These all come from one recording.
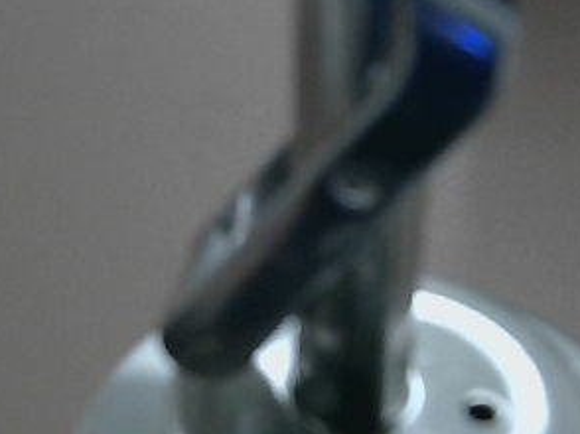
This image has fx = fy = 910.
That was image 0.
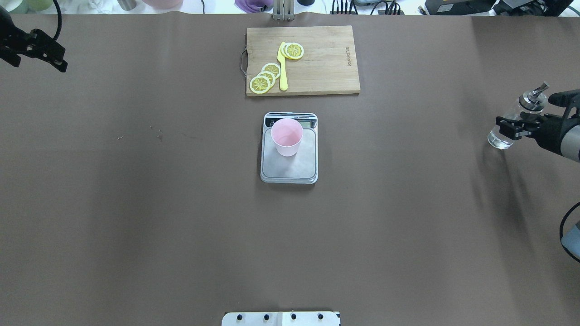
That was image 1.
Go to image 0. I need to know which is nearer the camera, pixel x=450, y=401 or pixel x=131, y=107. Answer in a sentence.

Checking pixel x=450, y=401 against pixel x=131, y=107, the one with less depth is pixel x=450, y=401.

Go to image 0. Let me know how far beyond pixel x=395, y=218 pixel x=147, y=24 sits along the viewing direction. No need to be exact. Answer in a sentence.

The extra depth of pixel x=147, y=24 over pixel x=395, y=218 is 13 inches.

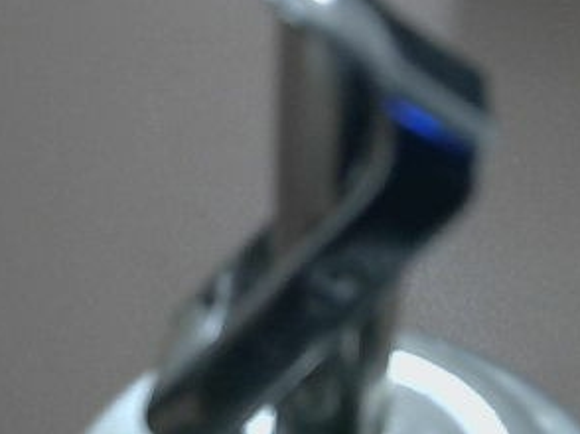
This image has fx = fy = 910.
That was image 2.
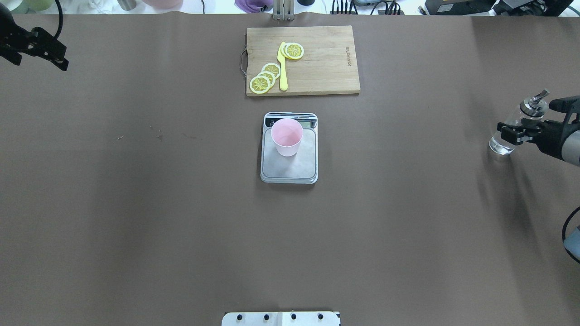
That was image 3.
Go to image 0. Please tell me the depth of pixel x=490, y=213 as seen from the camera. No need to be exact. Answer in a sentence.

Pixel x=490, y=213 is at a depth of 14 inches.

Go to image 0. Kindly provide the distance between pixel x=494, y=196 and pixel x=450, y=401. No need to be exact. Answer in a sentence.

From pixel x=494, y=196 to pixel x=450, y=401 it is 9 inches.

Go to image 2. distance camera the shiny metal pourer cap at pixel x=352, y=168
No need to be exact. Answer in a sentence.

The scene depth at the shiny metal pourer cap at pixel x=352, y=168 is 5 inches.

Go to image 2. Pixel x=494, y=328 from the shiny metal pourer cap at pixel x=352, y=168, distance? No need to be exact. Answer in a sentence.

Between pixel x=494, y=328 and the shiny metal pourer cap at pixel x=352, y=168, the distance is 7 inches.

